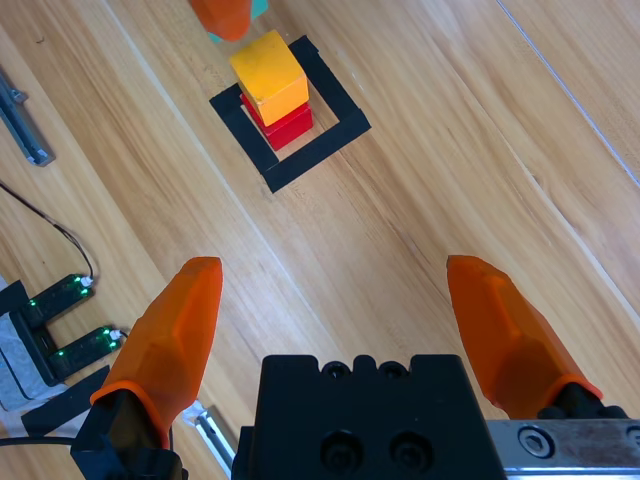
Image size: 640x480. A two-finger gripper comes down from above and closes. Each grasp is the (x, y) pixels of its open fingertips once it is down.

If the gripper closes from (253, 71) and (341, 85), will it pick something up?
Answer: No

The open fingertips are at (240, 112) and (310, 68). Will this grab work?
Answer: Yes

